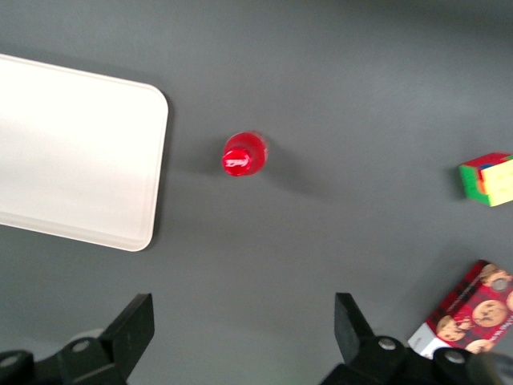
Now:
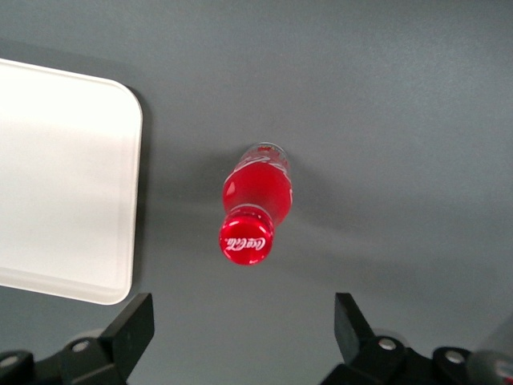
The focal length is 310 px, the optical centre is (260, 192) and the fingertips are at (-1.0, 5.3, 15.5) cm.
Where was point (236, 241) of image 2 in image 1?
[231, 161]
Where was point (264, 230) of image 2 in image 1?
[246, 156]
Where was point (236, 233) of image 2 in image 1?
[231, 156]
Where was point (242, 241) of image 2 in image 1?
[234, 161]
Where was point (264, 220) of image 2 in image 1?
[249, 152]
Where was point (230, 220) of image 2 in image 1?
[227, 151]
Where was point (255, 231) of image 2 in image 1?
[241, 156]
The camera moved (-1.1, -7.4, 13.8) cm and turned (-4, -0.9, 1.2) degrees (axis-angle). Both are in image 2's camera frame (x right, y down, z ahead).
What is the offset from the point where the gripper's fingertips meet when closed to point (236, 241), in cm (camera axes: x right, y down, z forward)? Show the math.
In image 1: (231, 161)
Lens distortion: small
Without the rotation = (231, 161) rotated by (4, 0.9, -1.2) degrees = (235, 140)
Disparity in y = 140 - 241 = -101 px
Pixels from centre = 140 - 192 = -52 px
Depth = (focal length × move down - pixels from centre × move ahead) / disparity = (310 × (-7.4) - (-52) × 13.8) / (-101) = (-2294 - (-717.6)) / (-101) = -1576.4 / (-101) = 15.6 cm
Right of the camera = (x - centre x) × depth / focal length = (236 - 260) × 15.6 / 310 = -1.2 cm
Down from the camera = (y - centre y) × depth / focal length = (241 - 192) × 15.6 / 310 = 2.5 cm
Offset = (right, down, depth) - fingertips = (-1.2, 2.5, 15.6) - (-1.0, 5.3, 15.5) = (-0.2, -2.8, 0.1) cm
Between the fingers? no
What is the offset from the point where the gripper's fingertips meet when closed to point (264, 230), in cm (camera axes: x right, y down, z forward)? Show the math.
In image 1: (246, 156)
Lens distortion: small
Without the rotation = (246, 156) rotated by (4, 0.9, -1.2) degrees = (250, 134)
Disparity in y = 134 - 230 = -96 px
Pixels from centre = 134 - 192 = -58 px
Depth = (focal length × move down - pixels from centre × move ahead) / disparity = (310 × (-7.4) - (-58) × 13.8) / (-96) = (-2294 - (-800.4)) / (-96) = -1493.6 / (-96) = 15.6 cm
Right of the camera = (x - centre x) × depth / focal length = (264 - 260) × 15.6 / 310 = 0.2 cm
Down from the camera = (y - centre y) × depth / focal length = (230 - 192) × 15.6 / 310 = 1.9 cm
Offset = (right, down, depth) - fingertips = (0.2, 1.9, 15.6) - (-1.0, 5.3, 15.5) = (1.2, -3.4, 0.1) cm
Between the fingers? no
